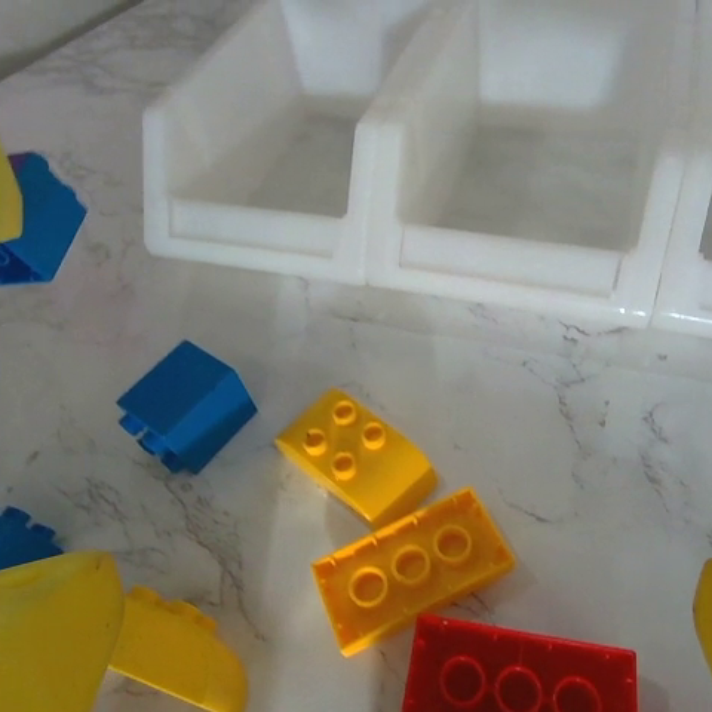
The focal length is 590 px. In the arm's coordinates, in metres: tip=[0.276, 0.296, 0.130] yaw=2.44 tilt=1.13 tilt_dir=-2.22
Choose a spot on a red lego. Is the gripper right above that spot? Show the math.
Red lego: at (515, 675)
Spot straight below the gripper: (449, 701)
Error right in the picture ~ 0.020 m
Error up in the picture ~ 0.006 m
Picture right, in the arm's axes = (cos(yaw), sin(yaw)) = (cos(2.44), sin(2.44)) = (-0.764, 0.645)
Picture up, in the arm's axes = (-sin(yaw), cos(yaw)) = (-0.645, -0.764)
Move = error right * picture right + error up * picture up = 0.020 * (-0.764, 0.645) + 0.006 * (-0.645, -0.764) = (-0.019, 0.008) m
Target = tip + move = (0.276, 0.296) + (-0.019, 0.008) = (0.257, 0.304) m
Length of the move = sqrt((-0.019)**2 + 0.008**2) = 0.021 m
Lined up (within 0.02 m)? 0.021 >= 0.02, so no
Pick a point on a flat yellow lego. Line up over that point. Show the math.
Flat yellow lego: at (413, 568)
Spot straight below the gripper: (449, 701)
Error right in the picture ~ -0.011 m
Error up in the picture ~ 0.043 m
Picture right, in the arm's axes = (cos(yaw), sin(yaw)) = (cos(2.44), sin(2.44)) = (-0.764, 0.645)
Picture up, in the arm's axes = (-sin(yaw), cos(yaw)) = (-0.645, -0.764)
Move = error right * picture right + error up * picture up = -0.011 * (-0.764, 0.645) + 0.043 * (-0.645, -0.764) = (-0.019, -0.040) m
Target = tip + move = (0.276, 0.296) + (-0.019, -0.040) = (0.257, 0.256) m
Length of the move = sqrt((-0.019)**2 + (-0.040)**2) = 0.044 m
Lined up to begin with (within 0.02 m)? 0.044 >= 0.02, so no
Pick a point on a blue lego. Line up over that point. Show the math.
Blue lego: at (187, 404)
Spot straight below the gripper: (449, 701)
Error right in the picture ~ -0.097 m
Error up in the picture ~ 0.101 m
Picture right, in the arm's axes = (cos(yaw), sin(yaw)) = (cos(2.44), sin(2.44)) = (-0.764, 0.645)
Picture up, in the arm's axes = (-sin(yaw), cos(yaw)) = (-0.645, -0.764)
Move = error right * picture right + error up * picture up = -0.097 * (-0.764, 0.645) + 0.101 * (-0.645, -0.764) = (0.009, -0.140) m
Target = tip + move = (0.276, 0.296) + (0.009, -0.140) = (0.285, 0.156) m
Length of the move = sqrt(0.009**2 + (-0.140)**2) = 0.140 m
Lined up to begin with (within 0.02 m)? 0.140 >= 0.02, so no
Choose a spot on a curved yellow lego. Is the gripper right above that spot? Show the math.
Curved yellow lego: at (356, 453)
Spot straight below the gripper: (449, 701)
Error right in the picture ~ -0.031 m
Error up in the picture ~ 0.083 m
Picture right, in the arm's axes = (cos(yaw), sin(yaw)) = (cos(2.44), sin(2.44)) = (-0.764, 0.645)
Picture up, in the arm's axes = (-sin(yaw), cos(yaw)) = (-0.645, -0.764)
Move = error right * picture right + error up * picture up = -0.031 * (-0.764, 0.645) + 0.083 * (-0.645, -0.764) = (-0.030, -0.083) m
Target = tip + move = (0.276, 0.296) + (-0.030, -0.083) = (0.246, 0.213) m
Length of the move = sqrt((-0.030)**2 + (-0.083)**2) = 0.088 m
Lined up (within 0.02 m)? 0.088 >= 0.02, so no
